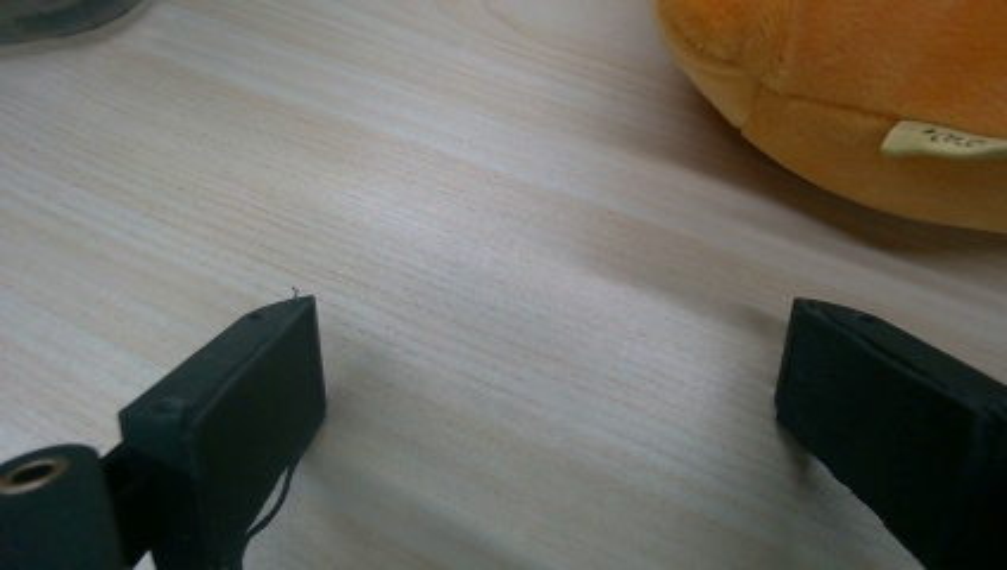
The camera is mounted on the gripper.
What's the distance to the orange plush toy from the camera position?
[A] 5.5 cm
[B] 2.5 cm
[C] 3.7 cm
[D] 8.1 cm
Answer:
[D]
